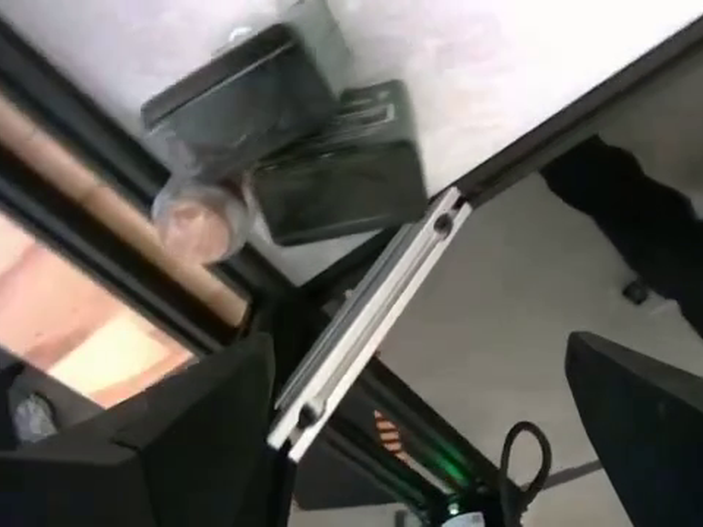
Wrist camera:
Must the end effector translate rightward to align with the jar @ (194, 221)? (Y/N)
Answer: N
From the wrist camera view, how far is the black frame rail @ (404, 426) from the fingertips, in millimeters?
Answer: Around 245 millimeters, I'd say.
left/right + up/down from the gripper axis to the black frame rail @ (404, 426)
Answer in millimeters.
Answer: The gripper should go 7 millimeters to the right and 165 millimeters down.
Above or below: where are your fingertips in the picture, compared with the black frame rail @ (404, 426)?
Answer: In the picture, the fingertips are above the black frame rail @ (404, 426).
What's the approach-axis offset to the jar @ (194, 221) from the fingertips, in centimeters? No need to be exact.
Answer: Close to 9 centimeters.
